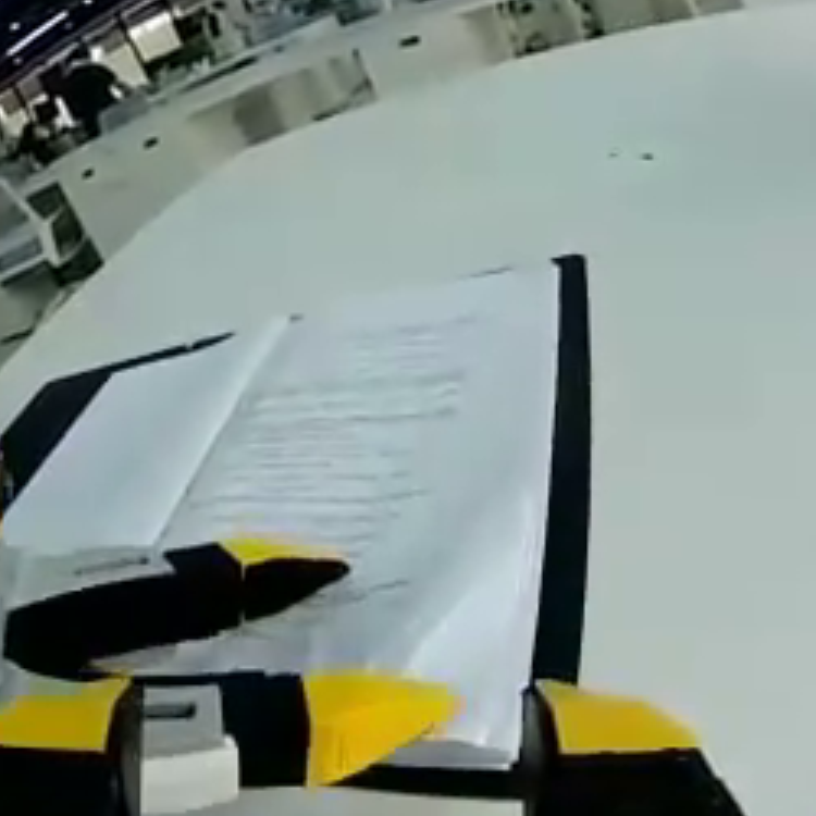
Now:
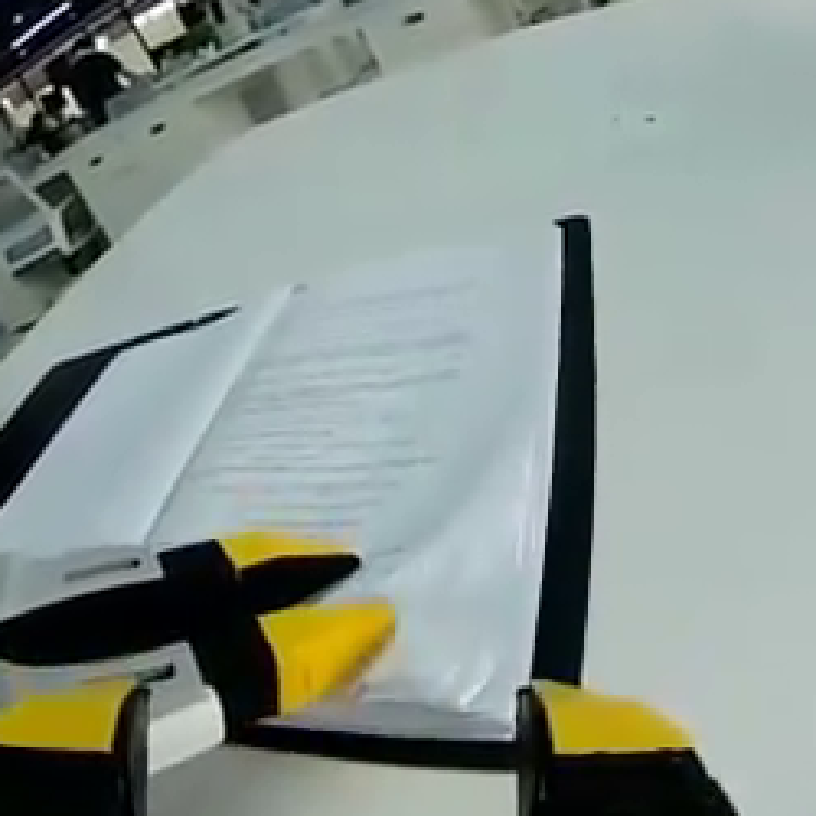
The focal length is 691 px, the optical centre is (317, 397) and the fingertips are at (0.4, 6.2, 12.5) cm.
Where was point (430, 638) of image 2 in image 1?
[436, 671]
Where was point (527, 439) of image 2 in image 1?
[525, 475]
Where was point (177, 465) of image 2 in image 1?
[178, 487]
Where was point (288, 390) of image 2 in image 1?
[287, 421]
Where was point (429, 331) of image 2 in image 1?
[427, 367]
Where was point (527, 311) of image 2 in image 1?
[524, 349]
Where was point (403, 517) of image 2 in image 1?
[404, 549]
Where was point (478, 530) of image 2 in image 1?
[479, 565]
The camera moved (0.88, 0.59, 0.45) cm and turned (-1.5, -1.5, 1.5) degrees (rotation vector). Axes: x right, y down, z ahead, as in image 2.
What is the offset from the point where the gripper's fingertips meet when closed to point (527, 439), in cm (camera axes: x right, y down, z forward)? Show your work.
In image 1: (525, 475)
Lens distortion: small
Corrected for the turn = (525, 475) rotated by (1.5, 1.5, -1.5) degrees = (546, 452)
Parallax in x = 546 - 527 = 19 px
Pixels from centre = 546 - 317 = 229 px
Depth = (focal length · move right - pixels from centre · move ahead) / parallax = (691 · 0.88 - 229 · 0.45) / 19 = (608.08 - 103.05) / 19 = 505.03 / 19 = 26.6 cm
Right of the camera ≈ 8.3 cm
Down from the camera ≈ 1.7 cm
Offset = (right, down, depth) - fingertips = (8.3, 1.7, 26.6) - (0.4, 6.2, 12.5) = (7.9, -4.5, 14.1) cm
Between the fingers? no
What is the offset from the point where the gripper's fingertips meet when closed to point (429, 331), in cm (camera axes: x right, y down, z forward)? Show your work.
In image 1: (427, 367)
Lens distortion: small
Corrected for the turn = (427, 367) rotated by (1.5, 1.5, -1.5) degrees = (445, 346)
Parallax in x = 445 - 429 = 16 px
Pixels from centre = 445 - 317 = 128 px
Depth = (focal length · move right - pixels from centre · move ahead) / parallax = (691 · 0.88 - 128 · 0.45) / 16 = (608.08 - 57.6) / 16 = 550.48 / 16 = 34.4 cm
Right of the camera = (x - centre x) · depth / focal length = (429 - 317) · 34.4 / 691 = 5.6 cm
Down from the camera = (y - centre y) · depth / focal length = (331 - 397) · 34.4 / 691 = -3.3 cm
Offset = (right, down, depth) - fingertips = (5.6, -3.3, 34.4) - (0.4, 6.2, 12.5) = (5.2, -9.5, 21.9) cm
Between the fingers? no
